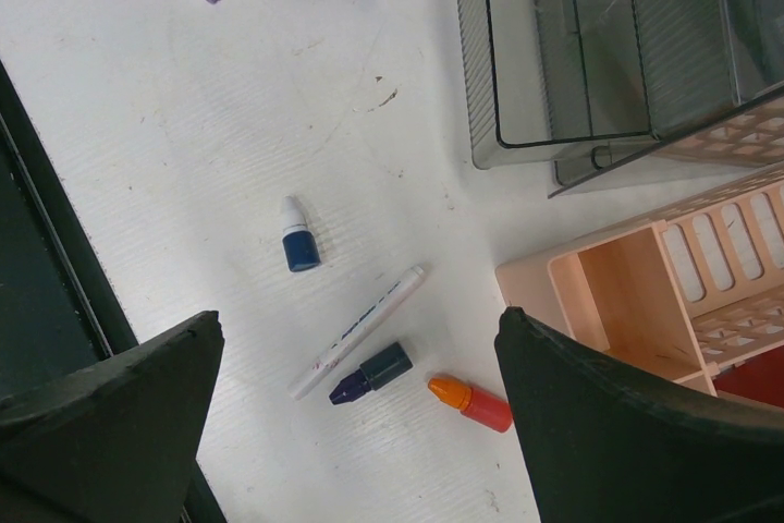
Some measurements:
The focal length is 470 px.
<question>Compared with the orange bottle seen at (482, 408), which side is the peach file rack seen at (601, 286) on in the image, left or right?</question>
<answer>right</answer>
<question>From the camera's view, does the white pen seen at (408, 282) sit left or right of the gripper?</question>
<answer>right</answer>
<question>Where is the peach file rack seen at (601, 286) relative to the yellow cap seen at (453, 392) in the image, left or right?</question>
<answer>right</answer>
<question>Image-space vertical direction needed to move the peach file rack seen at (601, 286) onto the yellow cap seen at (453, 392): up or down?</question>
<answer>down</answer>
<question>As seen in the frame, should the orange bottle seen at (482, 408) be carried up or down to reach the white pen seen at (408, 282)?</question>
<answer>up</answer>
